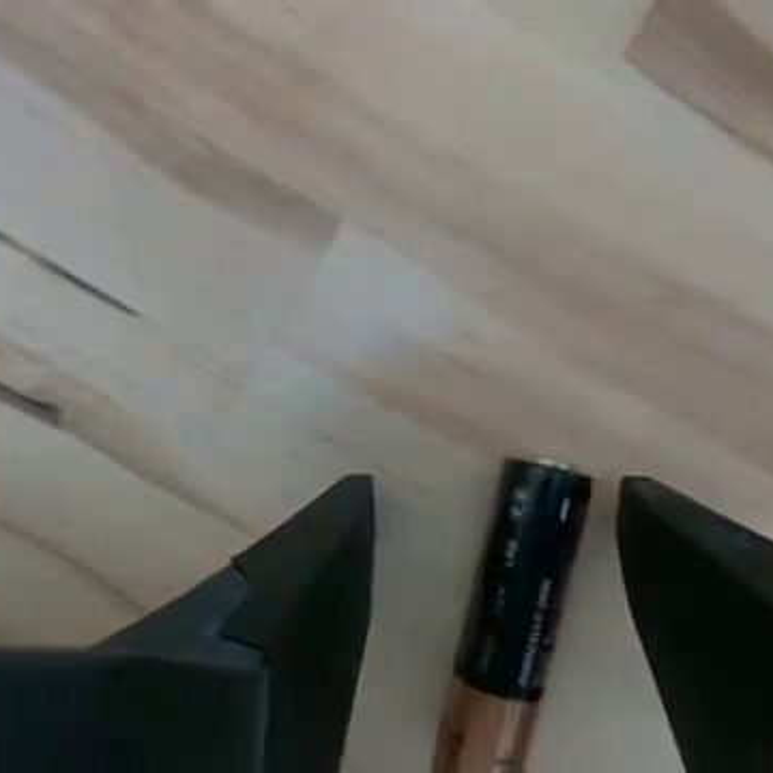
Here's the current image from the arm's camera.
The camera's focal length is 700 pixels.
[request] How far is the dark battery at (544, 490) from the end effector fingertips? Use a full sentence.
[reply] Right now, the dark battery at (544, 490) is 9 millimeters from the gripper tips.
